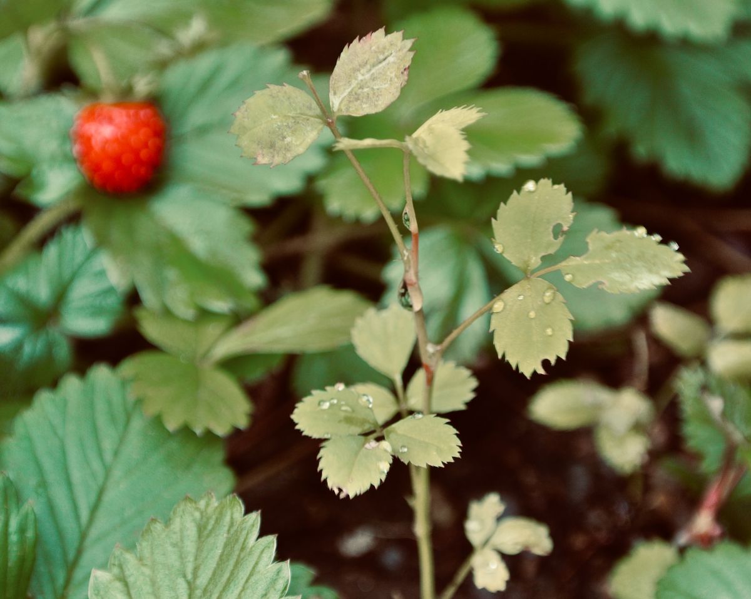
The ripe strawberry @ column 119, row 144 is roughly 1.5 centimeters across.
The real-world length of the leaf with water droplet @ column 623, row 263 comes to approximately 1.4 centimeters.
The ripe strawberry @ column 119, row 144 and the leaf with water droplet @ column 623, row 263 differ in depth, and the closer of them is the leaf with water droplet.
